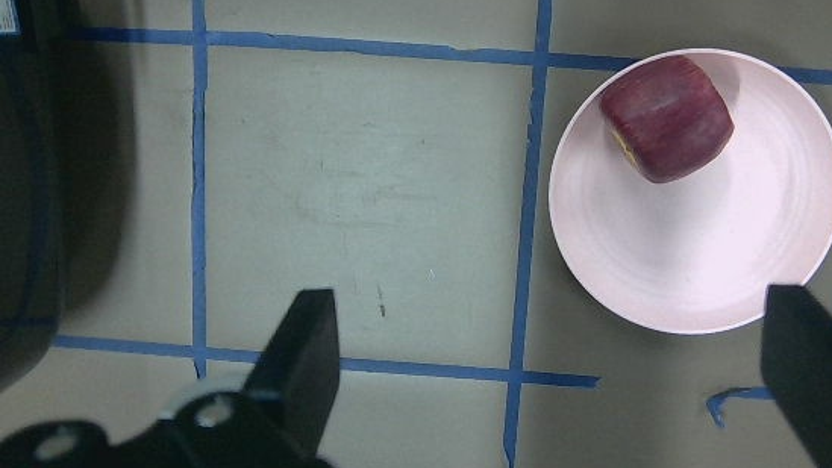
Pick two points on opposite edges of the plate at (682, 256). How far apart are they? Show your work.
True span ≈ 19.4 cm
Edge pixels: (579, 279), (812, 99)
Span in pixels = √((812 − 579)² + (279 − 99)²) = 294 px
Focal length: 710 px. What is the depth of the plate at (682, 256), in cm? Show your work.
Depth = focal length × true span / span in pixels = 710 × 19.4 / 294 = 46.9 cm
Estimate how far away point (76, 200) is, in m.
0.513
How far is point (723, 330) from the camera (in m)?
0.481
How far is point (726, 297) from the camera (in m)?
0.498
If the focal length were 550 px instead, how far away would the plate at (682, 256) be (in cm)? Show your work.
Depth = focal length × true span / span in pixels = 550 × 19.4 / 294 = 36.3 cm
